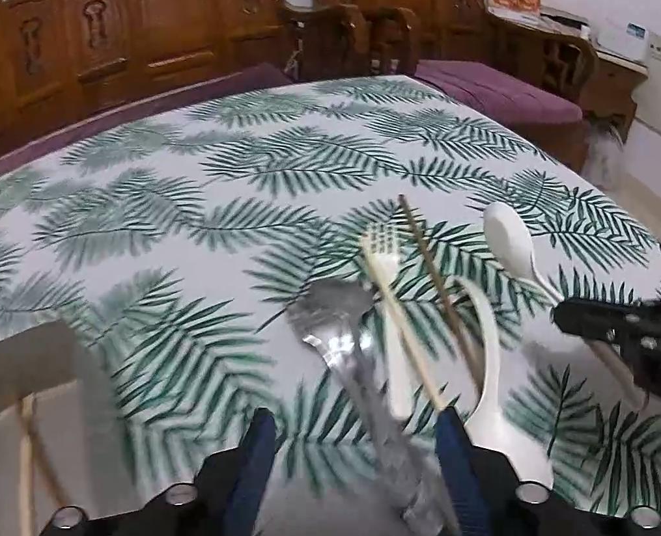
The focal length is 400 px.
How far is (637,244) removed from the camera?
0.332 m

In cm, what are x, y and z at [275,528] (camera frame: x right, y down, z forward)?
(-2.8, 12.3, 16.1)

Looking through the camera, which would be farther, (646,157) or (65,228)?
(646,157)

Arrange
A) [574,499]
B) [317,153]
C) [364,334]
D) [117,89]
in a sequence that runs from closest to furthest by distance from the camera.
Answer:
[574,499], [364,334], [317,153], [117,89]

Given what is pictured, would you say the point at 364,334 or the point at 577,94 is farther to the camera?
the point at 577,94

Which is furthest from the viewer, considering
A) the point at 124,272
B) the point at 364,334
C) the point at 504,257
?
the point at 124,272

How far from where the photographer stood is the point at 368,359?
0.235 metres

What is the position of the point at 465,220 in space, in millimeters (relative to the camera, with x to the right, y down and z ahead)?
(121, -45, 345)

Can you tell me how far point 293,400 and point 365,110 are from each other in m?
0.460

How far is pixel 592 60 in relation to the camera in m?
0.928

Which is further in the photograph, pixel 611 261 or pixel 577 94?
pixel 577 94

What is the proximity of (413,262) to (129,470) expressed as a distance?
24.1cm

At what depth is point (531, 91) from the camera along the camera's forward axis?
1.043m

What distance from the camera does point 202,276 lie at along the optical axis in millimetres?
294

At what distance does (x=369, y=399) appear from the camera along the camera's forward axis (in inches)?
8.40

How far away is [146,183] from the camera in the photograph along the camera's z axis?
41.3 cm

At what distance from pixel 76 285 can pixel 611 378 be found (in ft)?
1.374

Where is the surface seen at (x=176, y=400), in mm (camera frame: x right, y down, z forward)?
(-92, 75, 215)

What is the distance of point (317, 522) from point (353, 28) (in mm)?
815

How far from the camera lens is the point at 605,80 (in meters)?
1.155

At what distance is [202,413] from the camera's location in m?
0.209

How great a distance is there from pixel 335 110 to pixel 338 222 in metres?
0.289

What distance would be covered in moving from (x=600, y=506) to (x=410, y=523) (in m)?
0.111
